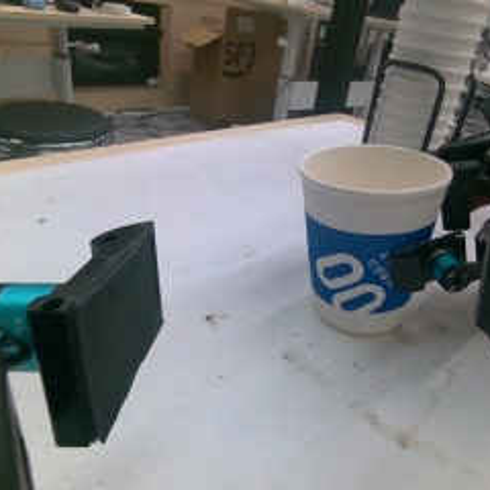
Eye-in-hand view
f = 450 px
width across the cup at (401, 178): 63 mm.
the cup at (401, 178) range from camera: 269 mm.
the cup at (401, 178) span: 113 mm.
